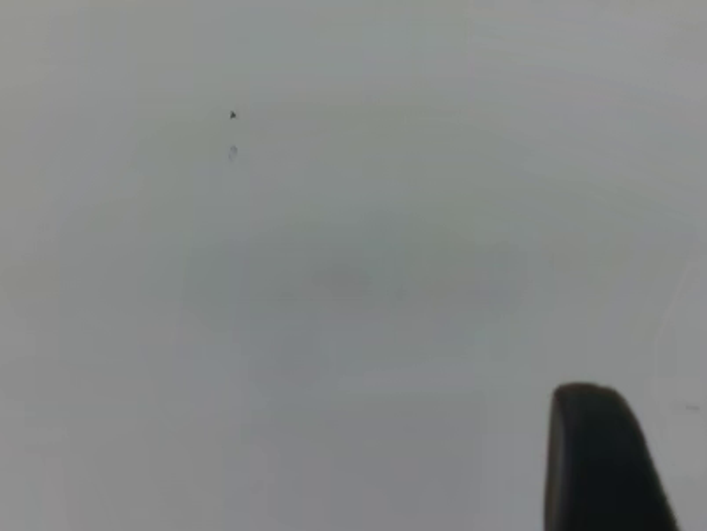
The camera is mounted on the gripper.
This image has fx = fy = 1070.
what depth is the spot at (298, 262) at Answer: ~517 millimeters.
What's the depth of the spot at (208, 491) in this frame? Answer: ~477 millimeters.
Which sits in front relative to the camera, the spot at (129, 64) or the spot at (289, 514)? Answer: The spot at (289, 514).
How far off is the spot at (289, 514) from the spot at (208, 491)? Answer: ~37 millimeters.
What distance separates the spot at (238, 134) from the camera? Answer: ~548 millimeters.
